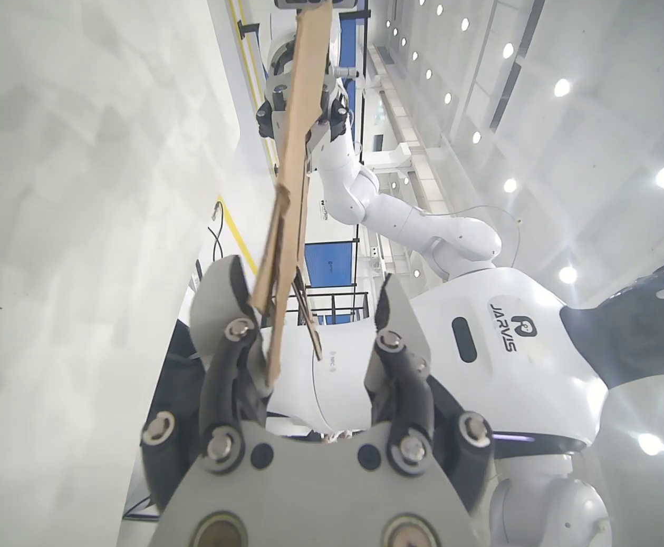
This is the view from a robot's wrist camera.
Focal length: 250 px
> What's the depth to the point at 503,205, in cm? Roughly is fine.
437 centimetres
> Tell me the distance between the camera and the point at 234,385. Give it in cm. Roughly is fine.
7 centimetres
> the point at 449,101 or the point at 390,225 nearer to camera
The point at 390,225
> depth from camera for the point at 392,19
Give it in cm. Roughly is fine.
598 centimetres
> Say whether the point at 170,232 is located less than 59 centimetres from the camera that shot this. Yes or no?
Yes
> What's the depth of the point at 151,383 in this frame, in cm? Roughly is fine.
26 centimetres
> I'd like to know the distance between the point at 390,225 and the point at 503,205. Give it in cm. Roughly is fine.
484 centimetres
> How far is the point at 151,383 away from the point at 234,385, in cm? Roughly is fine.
28 centimetres
